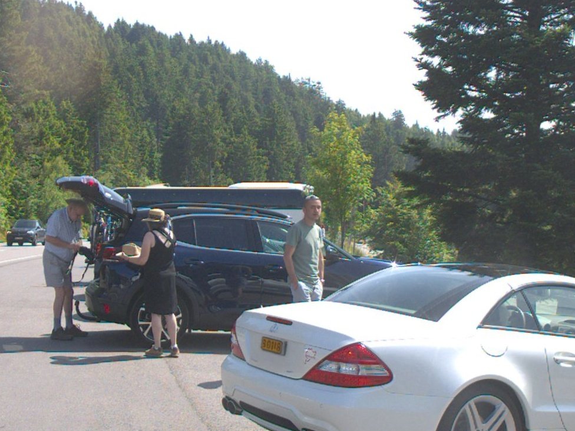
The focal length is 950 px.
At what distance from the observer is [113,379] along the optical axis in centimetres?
883

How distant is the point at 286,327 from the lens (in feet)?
19.3

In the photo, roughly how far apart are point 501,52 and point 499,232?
11.4ft

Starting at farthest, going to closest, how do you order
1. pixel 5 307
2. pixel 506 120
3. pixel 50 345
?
pixel 506 120 > pixel 5 307 > pixel 50 345

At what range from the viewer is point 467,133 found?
2013cm

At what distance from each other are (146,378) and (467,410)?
409 centimetres

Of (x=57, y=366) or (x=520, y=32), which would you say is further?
(x=520, y=32)

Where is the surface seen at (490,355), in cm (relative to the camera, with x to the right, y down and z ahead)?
(118, 78, 569)

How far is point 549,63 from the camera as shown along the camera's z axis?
19137 millimetres

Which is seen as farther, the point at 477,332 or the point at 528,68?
the point at 528,68

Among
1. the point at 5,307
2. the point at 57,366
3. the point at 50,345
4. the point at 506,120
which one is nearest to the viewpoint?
the point at 57,366

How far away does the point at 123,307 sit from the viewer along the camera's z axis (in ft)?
36.1

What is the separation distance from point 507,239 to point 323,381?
14.8 meters

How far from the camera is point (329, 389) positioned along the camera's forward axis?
552cm

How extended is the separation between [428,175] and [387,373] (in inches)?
725

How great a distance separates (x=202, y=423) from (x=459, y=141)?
1412 cm

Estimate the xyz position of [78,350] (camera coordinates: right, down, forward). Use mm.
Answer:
(-2373, 1471, 10669)

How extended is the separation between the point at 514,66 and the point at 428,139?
9.55 feet

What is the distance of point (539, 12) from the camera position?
20.2m

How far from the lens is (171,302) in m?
10.5

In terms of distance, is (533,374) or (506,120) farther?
(506,120)

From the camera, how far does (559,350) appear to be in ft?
19.7

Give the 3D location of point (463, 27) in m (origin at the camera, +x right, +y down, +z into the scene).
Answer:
(3.92, -4.01, 21.75)
